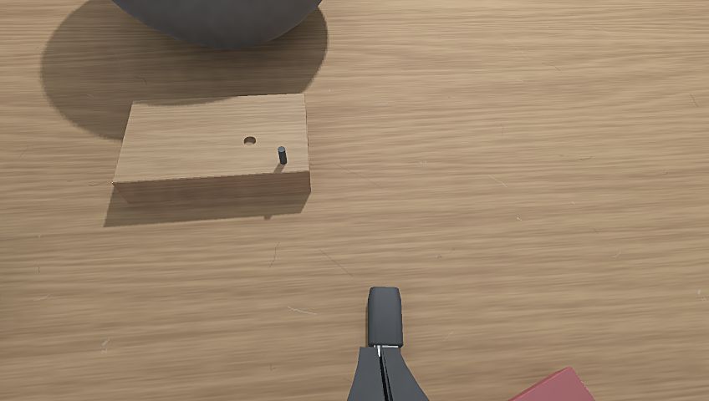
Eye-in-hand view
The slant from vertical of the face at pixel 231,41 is 39°.
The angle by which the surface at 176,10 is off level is 78°.
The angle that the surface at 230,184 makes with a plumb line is 0°.
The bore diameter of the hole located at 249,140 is 0.007m.
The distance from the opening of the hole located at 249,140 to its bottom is 0.003m.
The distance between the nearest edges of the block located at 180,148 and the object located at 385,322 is 0.073m.
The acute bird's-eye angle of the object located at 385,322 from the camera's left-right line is 89°.
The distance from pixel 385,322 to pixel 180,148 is 0.154m.
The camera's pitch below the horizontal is 58°.
